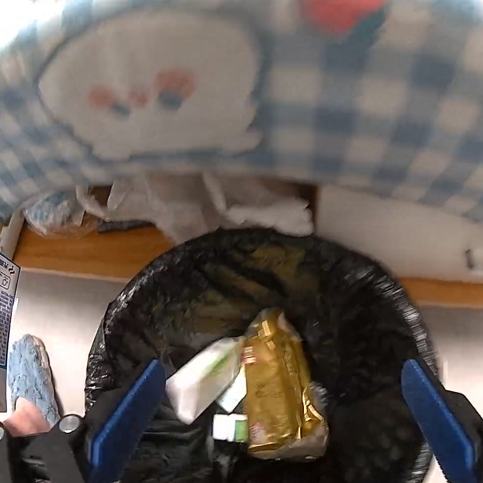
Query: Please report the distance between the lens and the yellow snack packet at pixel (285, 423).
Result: approx. 27.2 cm
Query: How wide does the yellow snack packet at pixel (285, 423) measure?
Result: approx. 6.6 cm
